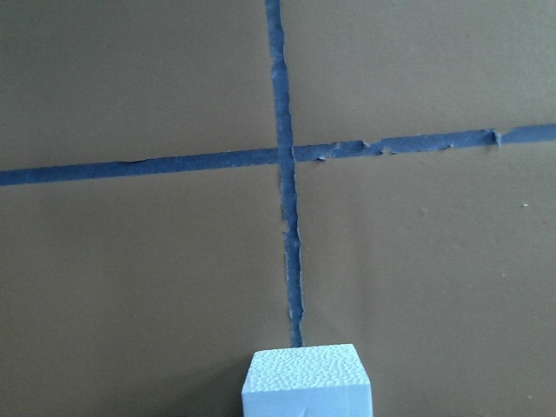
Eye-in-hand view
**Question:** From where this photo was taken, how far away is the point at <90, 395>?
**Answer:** 0.251 metres

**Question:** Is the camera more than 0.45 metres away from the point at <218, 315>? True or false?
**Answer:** False

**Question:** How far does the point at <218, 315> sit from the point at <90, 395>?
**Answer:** 0.095 metres

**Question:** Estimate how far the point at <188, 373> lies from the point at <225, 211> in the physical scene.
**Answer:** 0.102 metres

